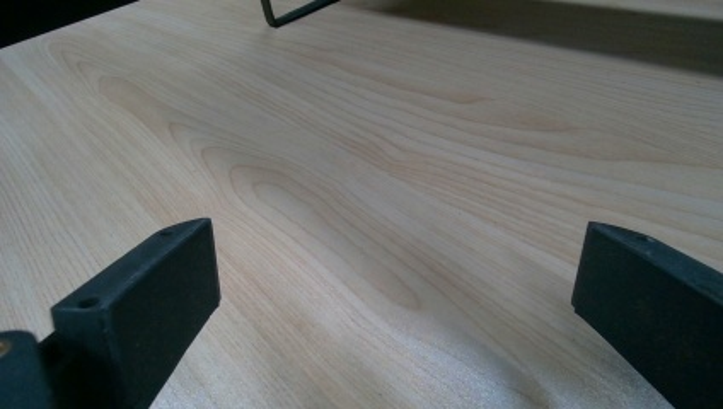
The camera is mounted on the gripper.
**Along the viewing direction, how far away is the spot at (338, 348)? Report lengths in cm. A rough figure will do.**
17cm

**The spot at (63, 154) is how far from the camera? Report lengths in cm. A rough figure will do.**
32cm

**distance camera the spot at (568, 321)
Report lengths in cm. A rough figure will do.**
17cm

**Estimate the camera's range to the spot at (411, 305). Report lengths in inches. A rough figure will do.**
7in

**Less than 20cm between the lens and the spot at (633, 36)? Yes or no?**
no

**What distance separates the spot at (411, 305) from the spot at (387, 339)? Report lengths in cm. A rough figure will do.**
2cm

